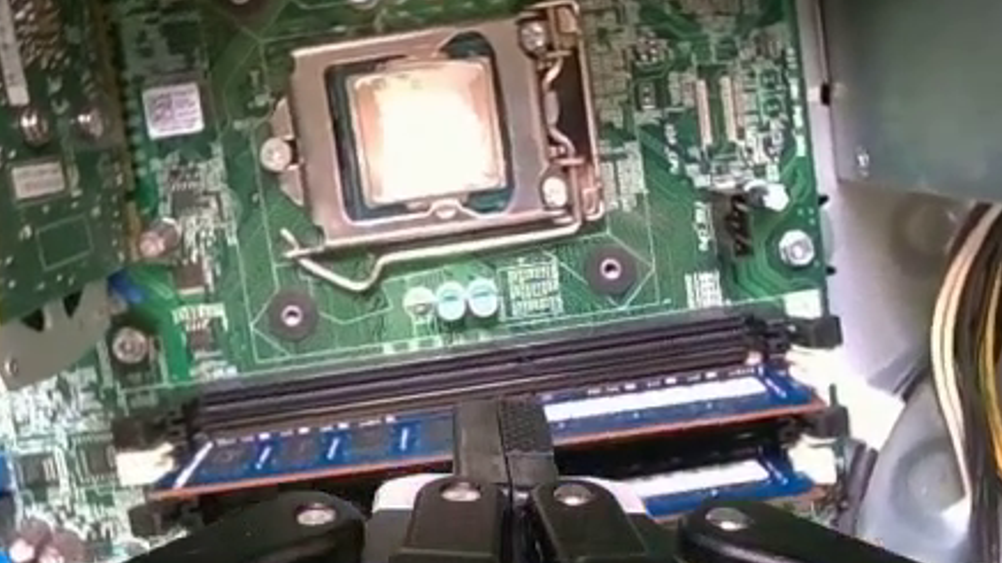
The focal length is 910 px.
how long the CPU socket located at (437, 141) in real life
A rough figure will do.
About 7 cm
